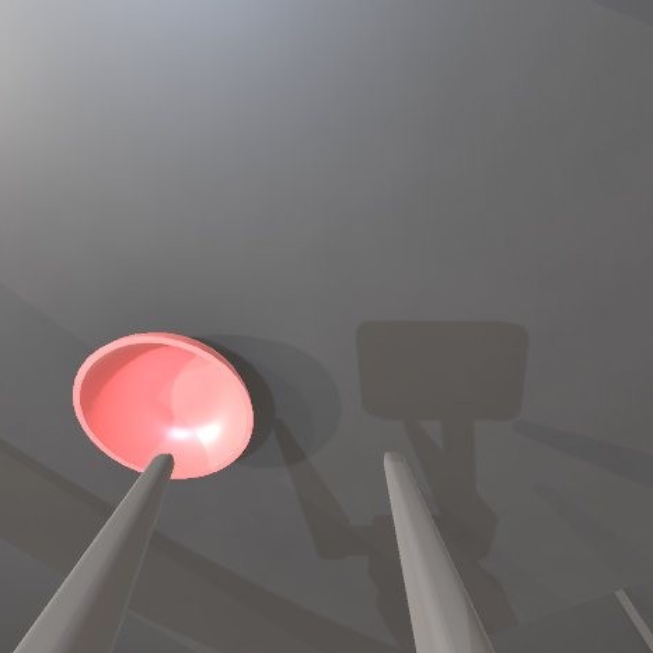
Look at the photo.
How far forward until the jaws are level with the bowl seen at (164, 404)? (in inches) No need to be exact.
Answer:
3 inches
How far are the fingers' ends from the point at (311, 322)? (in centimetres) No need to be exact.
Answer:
8 centimetres
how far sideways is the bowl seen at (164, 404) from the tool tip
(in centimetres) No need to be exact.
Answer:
left by 7 centimetres
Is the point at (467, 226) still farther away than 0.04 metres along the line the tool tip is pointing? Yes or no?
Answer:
yes
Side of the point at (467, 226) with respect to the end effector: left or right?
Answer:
right
